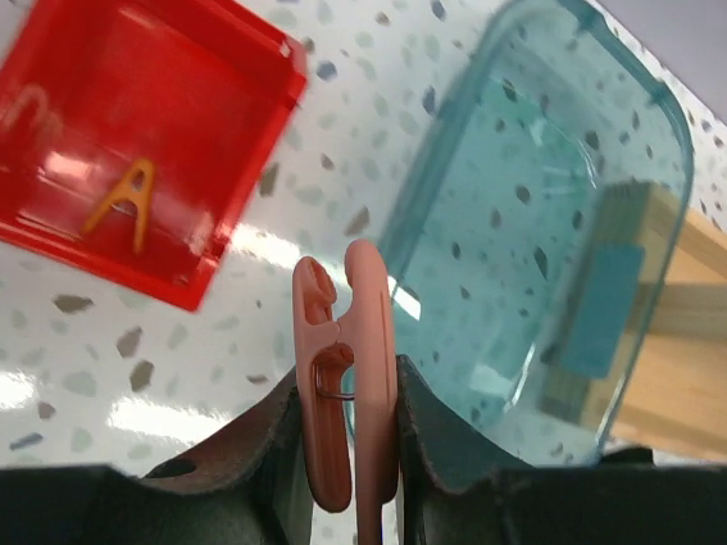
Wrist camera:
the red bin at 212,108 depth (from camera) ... 0.33 m
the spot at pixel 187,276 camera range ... 0.26 m
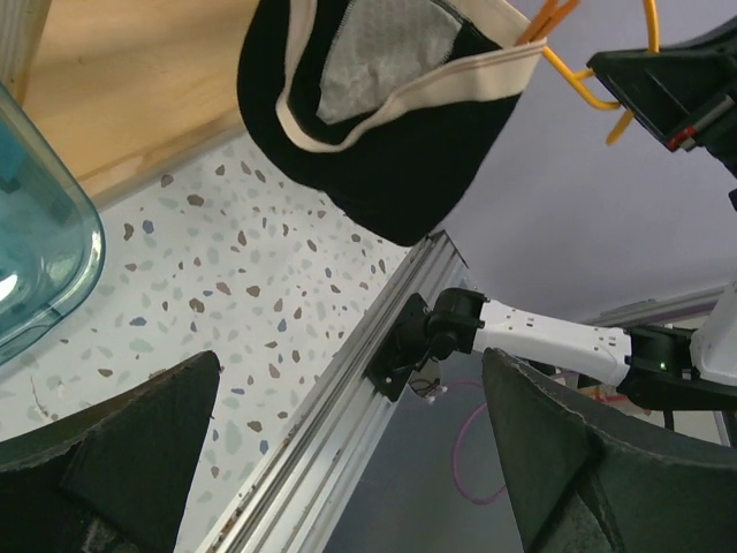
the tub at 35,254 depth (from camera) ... 0.40 m
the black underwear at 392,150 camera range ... 0.40 m
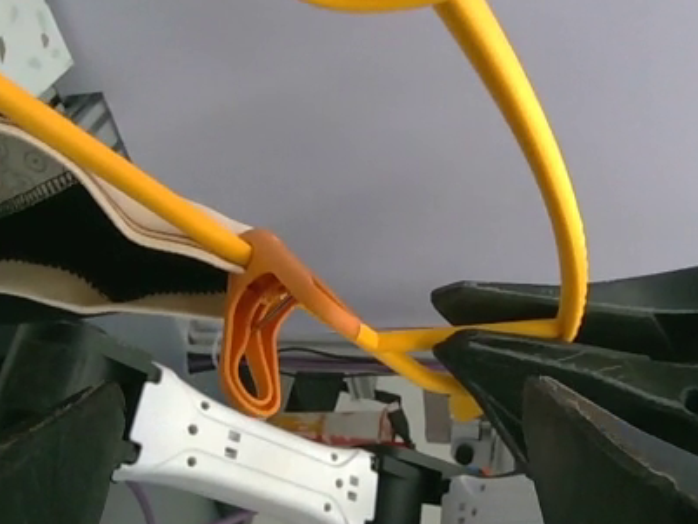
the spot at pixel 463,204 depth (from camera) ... 0.60 m
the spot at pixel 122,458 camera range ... 0.36 m
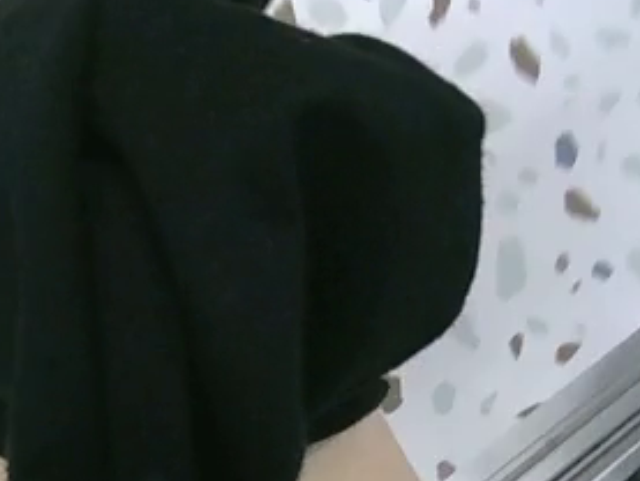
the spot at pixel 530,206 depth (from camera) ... 0.42 m
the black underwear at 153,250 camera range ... 0.09 m
